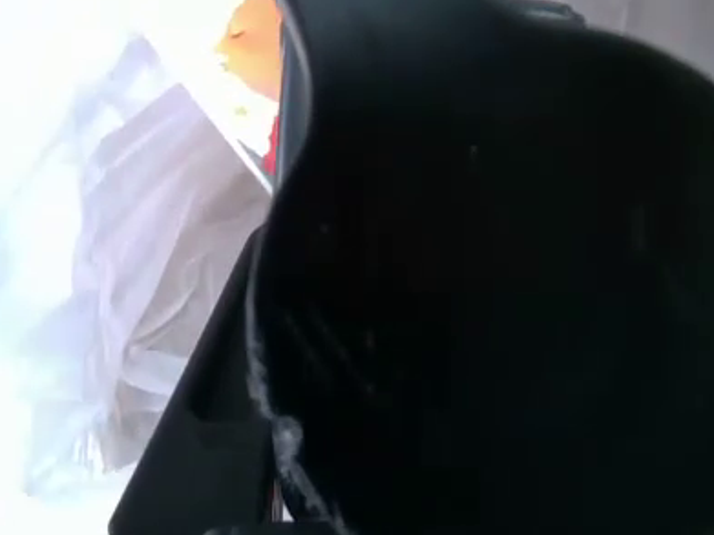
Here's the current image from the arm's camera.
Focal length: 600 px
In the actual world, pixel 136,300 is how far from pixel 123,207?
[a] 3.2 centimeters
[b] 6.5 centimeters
[a] 3.2 centimeters
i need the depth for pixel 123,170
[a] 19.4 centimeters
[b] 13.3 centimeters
[a] 19.4 centimeters
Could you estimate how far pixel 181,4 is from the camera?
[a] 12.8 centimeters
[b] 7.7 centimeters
[a] 12.8 centimeters
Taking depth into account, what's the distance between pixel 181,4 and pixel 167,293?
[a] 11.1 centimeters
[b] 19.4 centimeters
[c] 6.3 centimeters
[a] 11.1 centimeters
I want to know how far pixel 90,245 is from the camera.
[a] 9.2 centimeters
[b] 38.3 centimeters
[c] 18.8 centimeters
[c] 18.8 centimeters
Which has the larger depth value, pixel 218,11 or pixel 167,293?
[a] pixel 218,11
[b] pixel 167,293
[b] pixel 167,293
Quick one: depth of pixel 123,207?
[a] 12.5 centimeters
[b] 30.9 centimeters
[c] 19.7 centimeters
[c] 19.7 centimeters
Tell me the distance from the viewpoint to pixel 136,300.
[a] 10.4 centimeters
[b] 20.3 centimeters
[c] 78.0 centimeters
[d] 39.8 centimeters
[b] 20.3 centimeters
